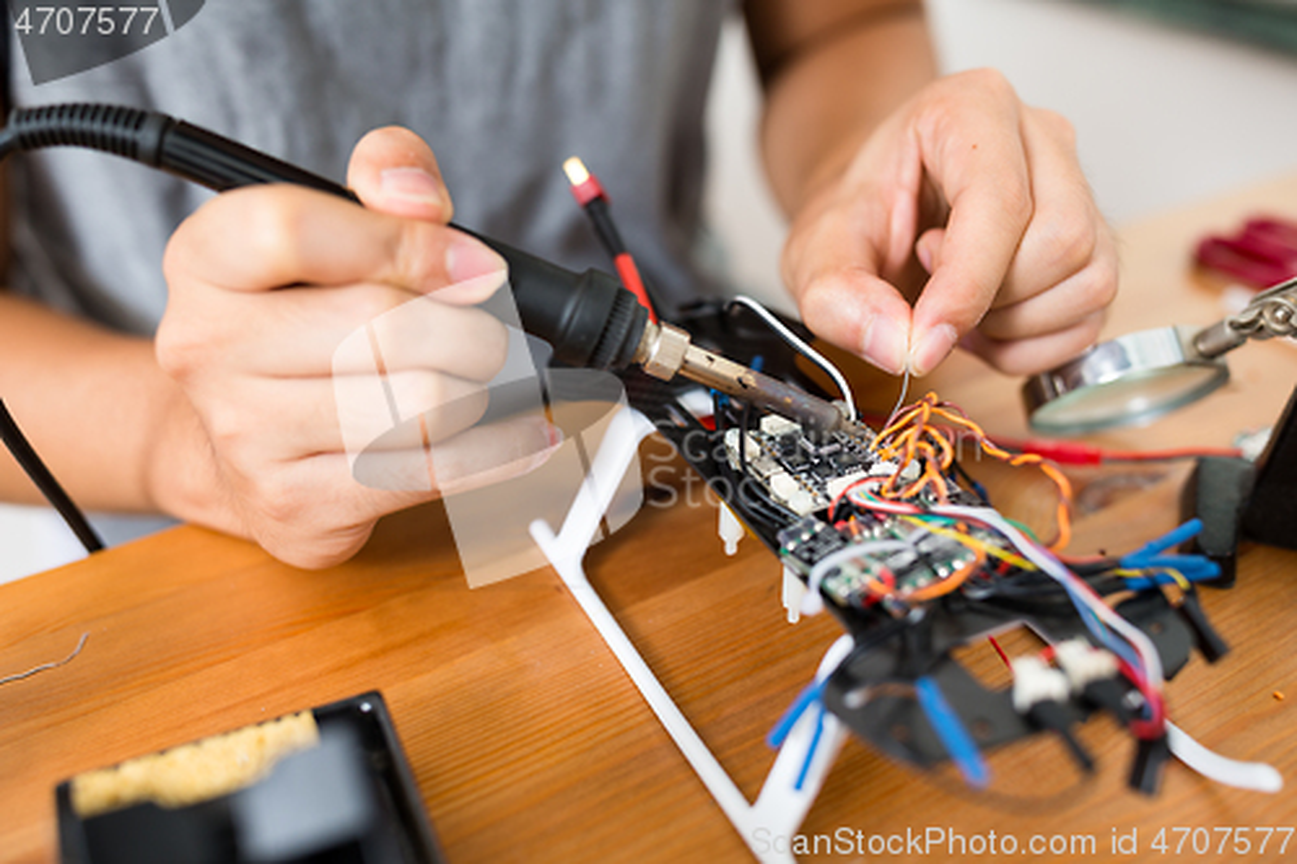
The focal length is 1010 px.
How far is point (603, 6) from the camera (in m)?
0.400
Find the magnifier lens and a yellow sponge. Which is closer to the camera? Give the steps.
Magnifier lens: pixel (1129, 398), depth: about 33.7 cm
Yellow sponge: pixel (195, 769), depth: about 19.3 cm
Compare the depths: 19.3 < 33.7
Answer: yellow sponge
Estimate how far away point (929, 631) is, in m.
0.196
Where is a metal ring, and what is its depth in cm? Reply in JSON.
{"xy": [1124, 382], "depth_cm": 32.5}
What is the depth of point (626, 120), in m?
0.426
